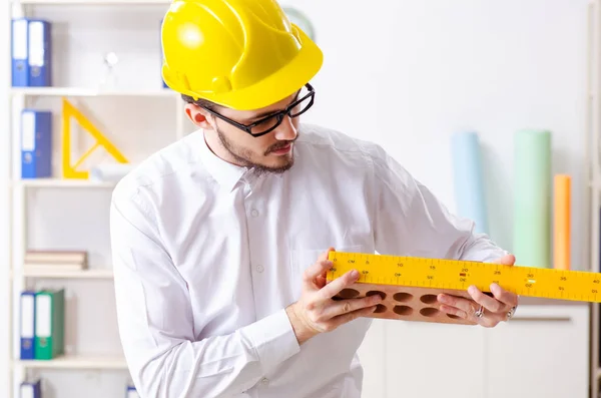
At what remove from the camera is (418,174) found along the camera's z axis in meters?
3.62

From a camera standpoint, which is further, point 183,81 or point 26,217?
point 26,217

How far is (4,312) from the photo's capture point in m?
3.77

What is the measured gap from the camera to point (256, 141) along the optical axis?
5.12 ft

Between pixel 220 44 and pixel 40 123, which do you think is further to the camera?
pixel 40 123

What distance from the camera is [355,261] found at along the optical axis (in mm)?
1485

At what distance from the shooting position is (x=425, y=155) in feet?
11.9

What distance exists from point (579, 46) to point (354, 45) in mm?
1008

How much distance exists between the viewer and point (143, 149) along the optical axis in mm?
3672

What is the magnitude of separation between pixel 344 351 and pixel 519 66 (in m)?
2.28

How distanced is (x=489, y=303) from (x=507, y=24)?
2370mm

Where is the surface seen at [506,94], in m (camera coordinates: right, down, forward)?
(0.93, -0.47, 3.58)

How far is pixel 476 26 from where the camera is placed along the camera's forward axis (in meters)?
3.58

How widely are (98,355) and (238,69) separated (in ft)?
8.38

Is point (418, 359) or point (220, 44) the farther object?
point (418, 359)

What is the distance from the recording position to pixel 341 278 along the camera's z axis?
1.41m

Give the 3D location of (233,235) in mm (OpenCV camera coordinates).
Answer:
(-140, 76, 1664)

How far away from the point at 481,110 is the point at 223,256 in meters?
2.22

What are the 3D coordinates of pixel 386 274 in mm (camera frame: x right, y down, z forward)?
(159, 140, 1477)

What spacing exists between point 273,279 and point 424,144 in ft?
6.83

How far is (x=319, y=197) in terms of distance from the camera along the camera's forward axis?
173 centimetres
